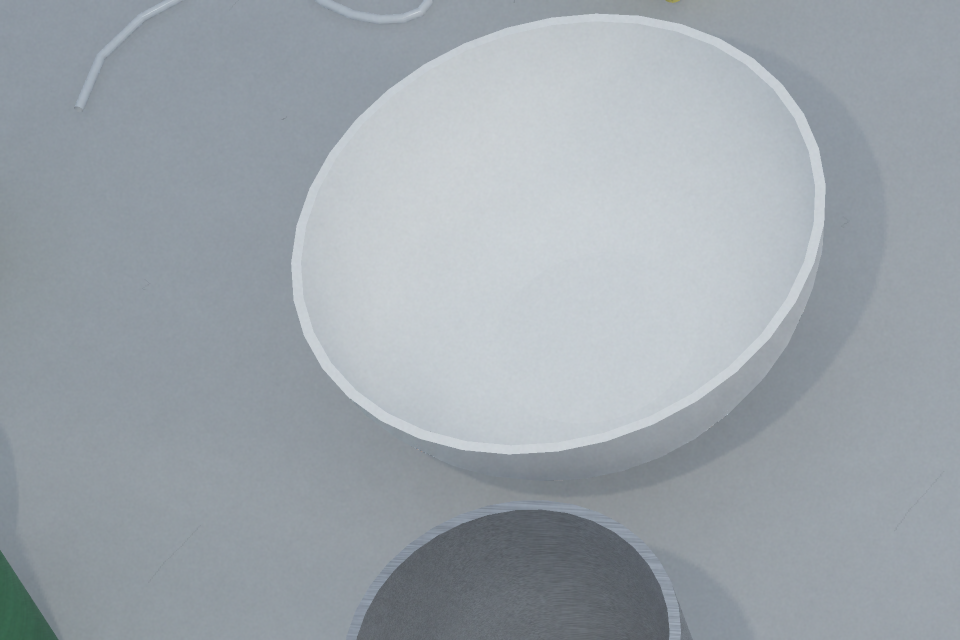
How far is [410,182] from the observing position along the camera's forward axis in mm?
1088

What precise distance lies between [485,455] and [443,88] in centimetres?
14.2

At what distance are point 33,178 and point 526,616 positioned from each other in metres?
0.270

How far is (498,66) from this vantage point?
108.4cm

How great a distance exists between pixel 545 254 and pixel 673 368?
6.2 centimetres

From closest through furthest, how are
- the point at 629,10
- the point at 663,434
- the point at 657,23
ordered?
the point at 663,434 → the point at 657,23 → the point at 629,10

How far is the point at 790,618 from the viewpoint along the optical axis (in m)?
1.006

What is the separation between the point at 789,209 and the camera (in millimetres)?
1050

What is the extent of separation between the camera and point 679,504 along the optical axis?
103.7 cm

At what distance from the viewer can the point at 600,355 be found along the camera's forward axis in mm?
1070

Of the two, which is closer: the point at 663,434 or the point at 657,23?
the point at 663,434

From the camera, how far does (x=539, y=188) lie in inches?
43.29

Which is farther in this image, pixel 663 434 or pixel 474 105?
pixel 474 105

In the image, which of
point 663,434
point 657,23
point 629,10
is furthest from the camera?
point 629,10

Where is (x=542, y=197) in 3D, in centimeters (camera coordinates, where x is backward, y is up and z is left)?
(-110.0, 3.8, -1.9)

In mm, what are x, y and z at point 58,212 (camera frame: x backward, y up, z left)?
(-1161, 35, 137)

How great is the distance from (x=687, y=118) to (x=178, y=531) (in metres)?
0.198

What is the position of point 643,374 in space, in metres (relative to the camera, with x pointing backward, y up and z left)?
(-1.062, -0.016, -0.049)

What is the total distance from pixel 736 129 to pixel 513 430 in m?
0.112

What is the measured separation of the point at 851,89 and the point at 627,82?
3.01 inches

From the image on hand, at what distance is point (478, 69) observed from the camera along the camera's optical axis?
1083 millimetres

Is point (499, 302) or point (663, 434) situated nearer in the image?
point (663, 434)

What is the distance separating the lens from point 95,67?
1191 millimetres
